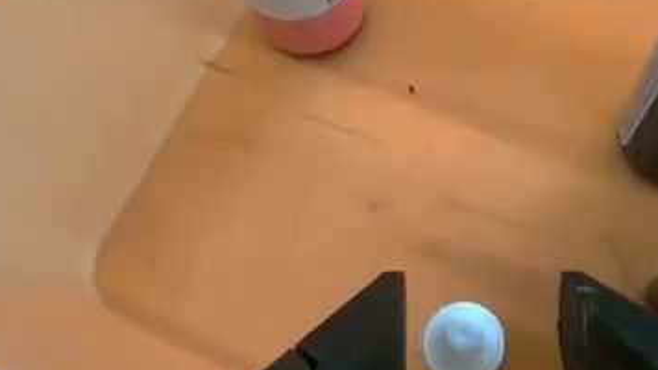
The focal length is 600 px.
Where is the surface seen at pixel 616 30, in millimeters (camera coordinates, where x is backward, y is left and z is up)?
(-174, -89, 48)

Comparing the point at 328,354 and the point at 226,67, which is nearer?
the point at 328,354

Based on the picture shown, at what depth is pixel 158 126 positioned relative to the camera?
0.199 meters

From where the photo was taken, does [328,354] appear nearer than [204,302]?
Yes

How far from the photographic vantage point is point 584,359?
83 millimetres

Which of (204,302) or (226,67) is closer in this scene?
(204,302)

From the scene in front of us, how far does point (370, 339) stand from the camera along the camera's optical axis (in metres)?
0.077

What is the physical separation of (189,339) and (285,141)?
63 mm

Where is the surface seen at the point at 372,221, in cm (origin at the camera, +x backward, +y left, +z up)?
(-17.2, -1.3, -1.0)

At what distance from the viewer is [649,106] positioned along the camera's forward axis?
13.3cm

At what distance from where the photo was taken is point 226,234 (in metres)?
0.181

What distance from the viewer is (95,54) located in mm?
215

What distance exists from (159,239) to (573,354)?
0.427ft

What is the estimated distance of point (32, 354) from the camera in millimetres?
182

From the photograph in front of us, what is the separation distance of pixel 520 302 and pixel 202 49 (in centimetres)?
13.0

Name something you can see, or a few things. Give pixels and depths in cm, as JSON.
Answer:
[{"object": "white-capped dropper", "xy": [463, 343], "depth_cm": 13.6}]

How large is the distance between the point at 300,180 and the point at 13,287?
8.9 cm

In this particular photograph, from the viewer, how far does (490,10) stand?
0.611ft
